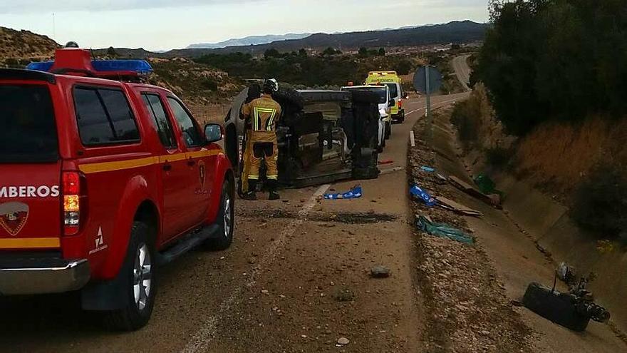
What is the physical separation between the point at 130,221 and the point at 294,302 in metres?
2.06

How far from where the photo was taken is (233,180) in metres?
8.95

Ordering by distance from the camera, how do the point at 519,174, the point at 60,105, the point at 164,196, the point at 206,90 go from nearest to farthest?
the point at 60,105, the point at 164,196, the point at 519,174, the point at 206,90

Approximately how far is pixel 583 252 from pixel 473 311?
562 centimetres

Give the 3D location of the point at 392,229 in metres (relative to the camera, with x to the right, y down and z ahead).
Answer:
(1.13, 0.76, 10.39)

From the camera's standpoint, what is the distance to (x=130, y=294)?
557 cm

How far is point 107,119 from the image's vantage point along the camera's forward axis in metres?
5.61

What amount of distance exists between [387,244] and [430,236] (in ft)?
4.48

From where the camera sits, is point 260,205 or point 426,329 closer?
point 426,329

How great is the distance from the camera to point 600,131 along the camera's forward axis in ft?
51.7

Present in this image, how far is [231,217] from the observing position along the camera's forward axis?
9047 mm

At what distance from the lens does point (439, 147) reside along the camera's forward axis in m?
27.5

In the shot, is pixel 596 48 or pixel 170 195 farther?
pixel 596 48

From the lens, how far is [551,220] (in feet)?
48.0

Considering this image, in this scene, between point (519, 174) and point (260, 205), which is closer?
point (260, 205)

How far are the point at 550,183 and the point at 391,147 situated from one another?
8381 millimetres

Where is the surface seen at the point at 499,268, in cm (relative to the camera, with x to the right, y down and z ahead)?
(258, 127, 1008)

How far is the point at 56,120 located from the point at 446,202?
9.96m

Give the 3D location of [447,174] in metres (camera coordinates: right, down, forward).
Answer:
(3.72, -0.06, 20.14)

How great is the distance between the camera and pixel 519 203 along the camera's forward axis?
55.8 ft

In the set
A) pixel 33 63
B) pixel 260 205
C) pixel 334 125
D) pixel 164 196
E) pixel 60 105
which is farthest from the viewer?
pixel 334 125

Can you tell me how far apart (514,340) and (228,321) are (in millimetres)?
2705

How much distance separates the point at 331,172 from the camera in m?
14.6
